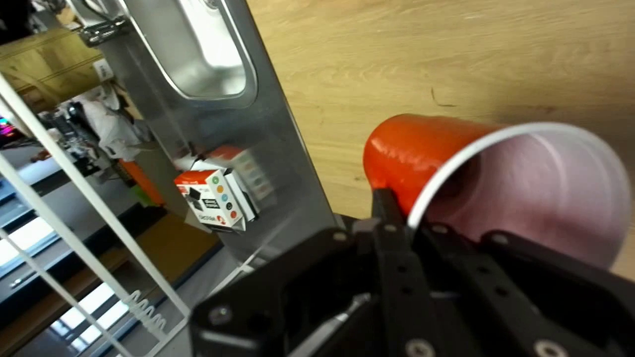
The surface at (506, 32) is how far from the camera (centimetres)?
about 37.4 centimetres
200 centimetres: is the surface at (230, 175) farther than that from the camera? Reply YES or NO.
NO
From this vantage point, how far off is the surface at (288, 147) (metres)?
about 0.745 metres
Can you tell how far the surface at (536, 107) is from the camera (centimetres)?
about 40.1 centimetres
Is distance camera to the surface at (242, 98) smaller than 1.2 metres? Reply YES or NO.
YES
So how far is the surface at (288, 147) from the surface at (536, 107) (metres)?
about 0.457 metres
